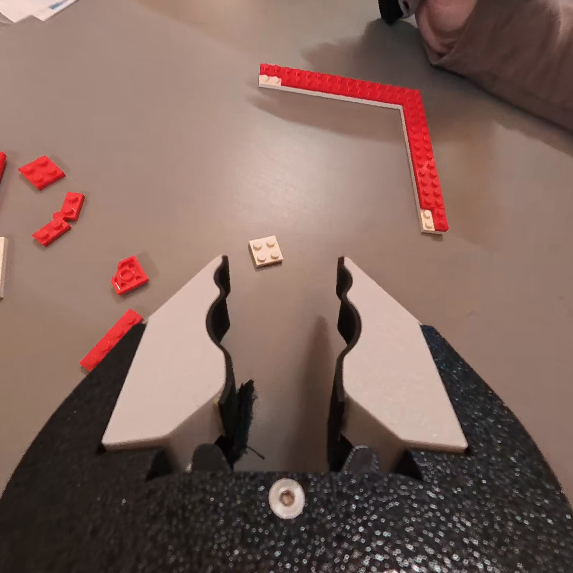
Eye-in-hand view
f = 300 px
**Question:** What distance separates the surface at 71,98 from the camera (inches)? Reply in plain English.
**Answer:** The surface at 71,98 sits 7.6 inches from the camera.

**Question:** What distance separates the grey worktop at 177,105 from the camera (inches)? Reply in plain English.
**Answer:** The grey worktop at 177,105 sits 8.1 inches from the camera.

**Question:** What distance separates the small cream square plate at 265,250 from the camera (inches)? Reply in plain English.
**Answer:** The small cream square plate at 265,250 sits 6.9 inches from the camera.

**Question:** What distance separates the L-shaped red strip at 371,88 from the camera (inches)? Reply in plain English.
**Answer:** The L-shaped red strip at 371,88 sits 9.3 inches from the camera.

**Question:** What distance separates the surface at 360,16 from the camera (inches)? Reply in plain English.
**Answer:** The surface at 360,16 sits 11.0 inches from the camera.

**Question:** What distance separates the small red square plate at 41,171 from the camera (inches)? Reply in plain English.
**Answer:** The small red square plate at 41,171 sits 6.6 inches from the camera.

